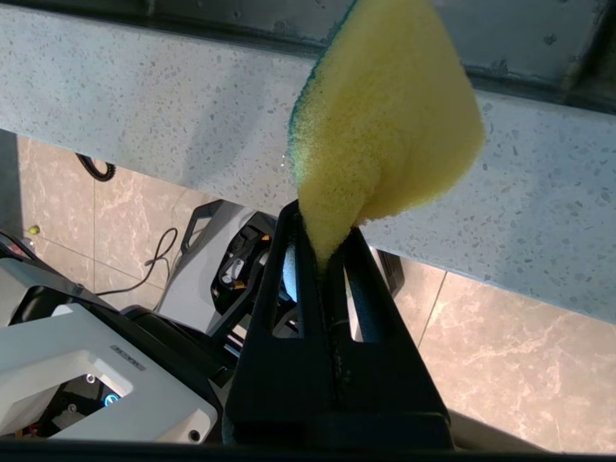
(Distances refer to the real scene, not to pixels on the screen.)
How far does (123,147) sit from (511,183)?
0.863 ft

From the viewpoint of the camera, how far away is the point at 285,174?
10.56 inches

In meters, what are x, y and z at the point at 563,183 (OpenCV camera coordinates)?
(0.130, -0.024, 0.221)

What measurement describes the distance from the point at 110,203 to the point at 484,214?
4.927 ft

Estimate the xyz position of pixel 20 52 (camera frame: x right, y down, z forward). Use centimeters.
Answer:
(-23.0, -14.2, 31.1)

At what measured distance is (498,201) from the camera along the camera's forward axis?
0.762 ft

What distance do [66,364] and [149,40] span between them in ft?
0.90

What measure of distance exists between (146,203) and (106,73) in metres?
1.21

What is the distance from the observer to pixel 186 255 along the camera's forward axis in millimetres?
1110

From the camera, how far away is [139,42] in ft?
0.90

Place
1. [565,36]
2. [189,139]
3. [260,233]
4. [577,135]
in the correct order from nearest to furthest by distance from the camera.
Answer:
[577,135] < [189,139] < [565,36] < [260,233]

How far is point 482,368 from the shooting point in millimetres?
1192

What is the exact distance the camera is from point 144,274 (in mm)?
1518

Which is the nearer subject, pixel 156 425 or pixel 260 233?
pixel 156 425

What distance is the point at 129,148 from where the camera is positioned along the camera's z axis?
11.96 inches

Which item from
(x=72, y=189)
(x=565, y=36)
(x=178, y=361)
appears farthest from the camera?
(x=72, y=189)

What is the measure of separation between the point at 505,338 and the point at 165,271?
1.11 m

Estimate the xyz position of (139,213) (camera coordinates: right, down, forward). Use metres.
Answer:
(-0.609, -0.061, 1.448)

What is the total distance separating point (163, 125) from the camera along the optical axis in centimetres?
28.8

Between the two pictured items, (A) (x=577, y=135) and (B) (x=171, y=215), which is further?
(B) (x=171, y=215)

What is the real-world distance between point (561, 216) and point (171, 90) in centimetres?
24.9

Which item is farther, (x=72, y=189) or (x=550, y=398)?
(x=72, y=189)

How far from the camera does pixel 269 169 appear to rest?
10.67 inches
